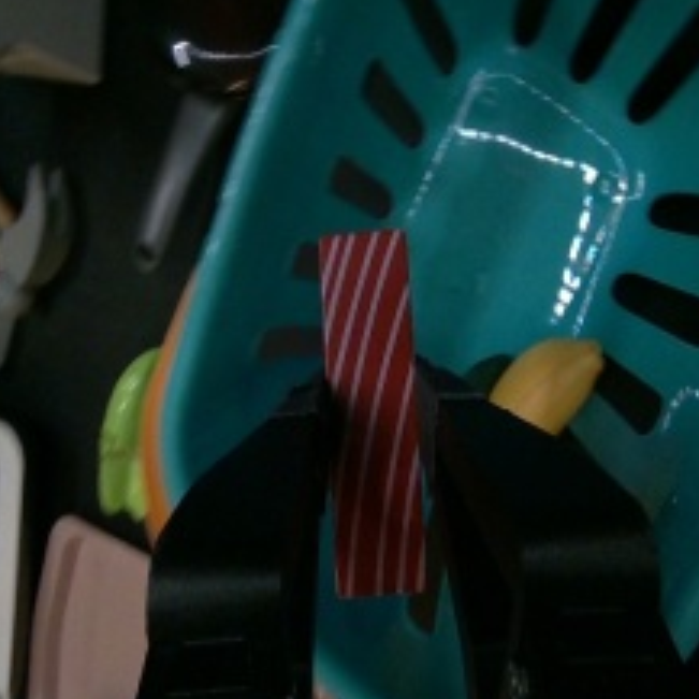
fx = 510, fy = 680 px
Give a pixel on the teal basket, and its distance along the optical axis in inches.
[574, 210], 9.9 inches
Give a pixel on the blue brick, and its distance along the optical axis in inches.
no blue brick in this image
